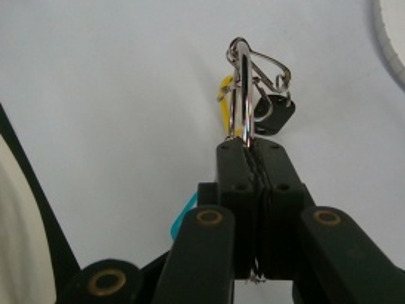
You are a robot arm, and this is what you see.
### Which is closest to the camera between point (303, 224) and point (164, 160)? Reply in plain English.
Depth-wise, of point (303, 224) and point (164, 160), the nearer is point (303, 224).

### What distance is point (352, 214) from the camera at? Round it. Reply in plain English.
In camera coordinates, point (352, 214) has a depth of 20 cm.

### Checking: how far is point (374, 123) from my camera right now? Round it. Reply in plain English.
Point (374, 123) lies at roughly 20 cm from the camera.

